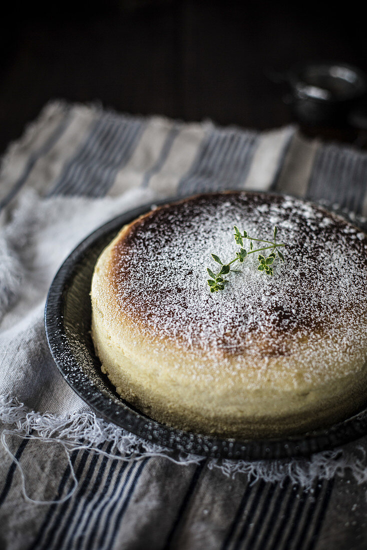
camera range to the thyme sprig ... 44.0 centimetres
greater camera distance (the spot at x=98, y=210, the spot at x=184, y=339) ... the spot at x=98, y=210
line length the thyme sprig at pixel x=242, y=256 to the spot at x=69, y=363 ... 12.1 centimetres
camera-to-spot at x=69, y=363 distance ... 43.6 centimetres
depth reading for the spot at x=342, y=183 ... 63.4 centimetres
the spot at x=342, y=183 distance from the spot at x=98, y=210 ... 21.1 centimetres
